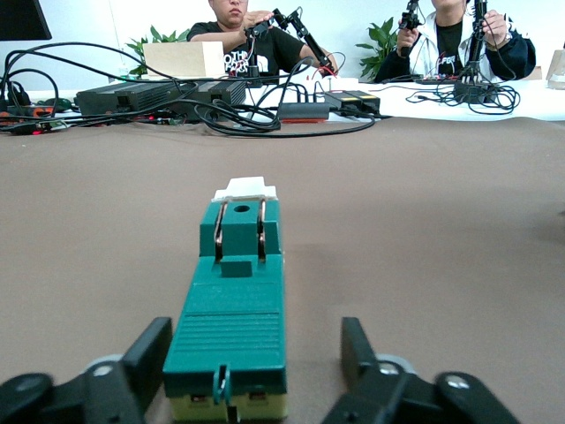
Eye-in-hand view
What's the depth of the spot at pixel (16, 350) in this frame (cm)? About 16.6 centimetres.
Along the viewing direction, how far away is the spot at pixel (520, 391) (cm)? About 14.0 centimetres.
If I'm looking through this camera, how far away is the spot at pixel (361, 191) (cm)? About 32.8 centimetres.
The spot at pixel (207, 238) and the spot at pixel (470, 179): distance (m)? About 0.292 metres.
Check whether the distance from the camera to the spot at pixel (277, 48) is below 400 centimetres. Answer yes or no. Yes.
